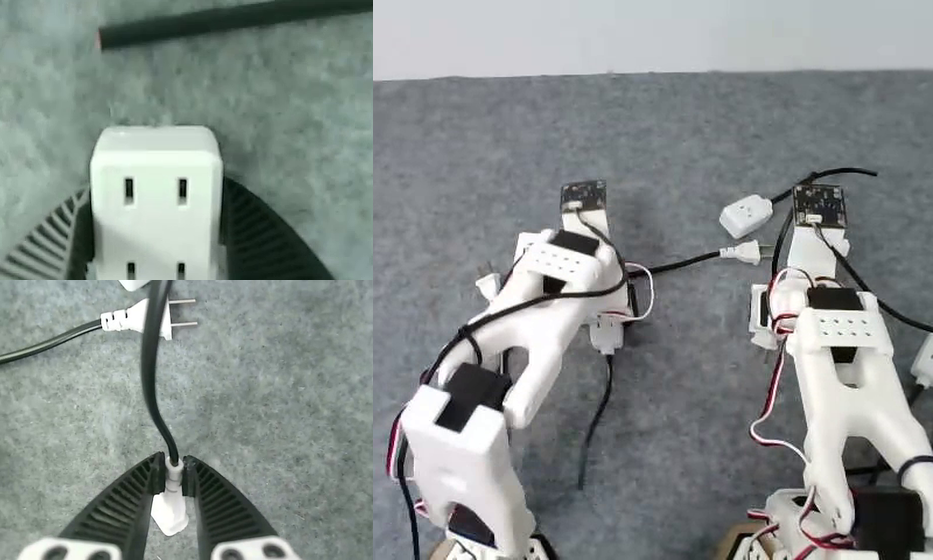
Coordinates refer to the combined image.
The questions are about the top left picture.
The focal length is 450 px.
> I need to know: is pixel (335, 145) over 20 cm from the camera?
no
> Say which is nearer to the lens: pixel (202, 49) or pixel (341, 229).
pixel (202, 49)
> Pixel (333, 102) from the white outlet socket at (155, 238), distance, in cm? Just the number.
5.1
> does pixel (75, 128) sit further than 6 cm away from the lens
yes
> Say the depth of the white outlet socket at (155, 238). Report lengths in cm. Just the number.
9.8
